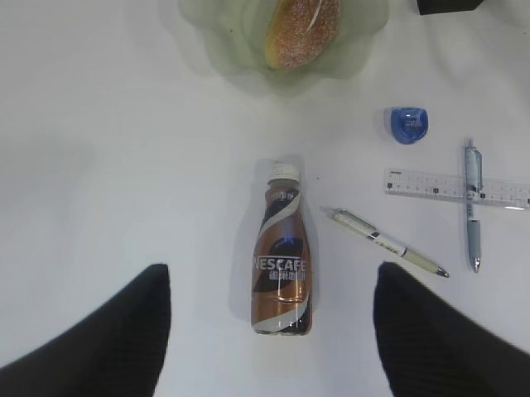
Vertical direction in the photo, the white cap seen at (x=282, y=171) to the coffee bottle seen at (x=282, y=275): down.
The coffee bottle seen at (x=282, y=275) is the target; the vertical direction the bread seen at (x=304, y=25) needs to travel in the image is down.
